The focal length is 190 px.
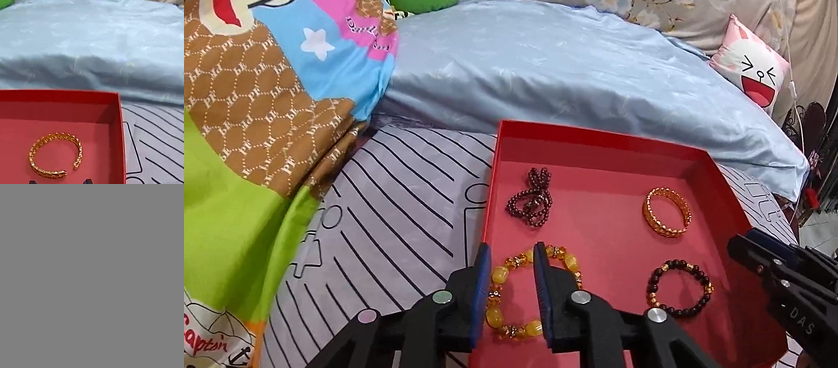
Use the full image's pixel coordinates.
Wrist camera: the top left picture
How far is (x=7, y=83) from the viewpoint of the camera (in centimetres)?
35.9

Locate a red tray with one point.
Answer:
(119, 148)

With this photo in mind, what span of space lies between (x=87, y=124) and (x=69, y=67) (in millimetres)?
139

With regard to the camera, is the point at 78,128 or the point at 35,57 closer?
the point at 78,128

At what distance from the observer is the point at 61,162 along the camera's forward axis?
0.190 metres

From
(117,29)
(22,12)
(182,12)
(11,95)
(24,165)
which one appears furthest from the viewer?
(182,12)

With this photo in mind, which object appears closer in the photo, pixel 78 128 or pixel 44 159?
pixel 44 159

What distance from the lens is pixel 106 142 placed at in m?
0.214

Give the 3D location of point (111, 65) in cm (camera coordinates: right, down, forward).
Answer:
(3.4, -4.7, 33.6)

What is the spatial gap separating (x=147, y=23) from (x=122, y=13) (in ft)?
0.456

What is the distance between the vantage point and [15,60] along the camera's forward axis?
0.338m

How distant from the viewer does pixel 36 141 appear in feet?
0.667

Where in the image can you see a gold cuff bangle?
(55, 156)

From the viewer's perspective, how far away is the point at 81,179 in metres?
0.174

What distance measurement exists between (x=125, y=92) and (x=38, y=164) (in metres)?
0.221

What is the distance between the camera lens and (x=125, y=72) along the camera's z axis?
0.337m

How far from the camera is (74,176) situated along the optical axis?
17.6 cm

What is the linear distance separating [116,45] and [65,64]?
0.386ft

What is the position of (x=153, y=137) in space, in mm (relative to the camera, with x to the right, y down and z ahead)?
(76, 52, 225)
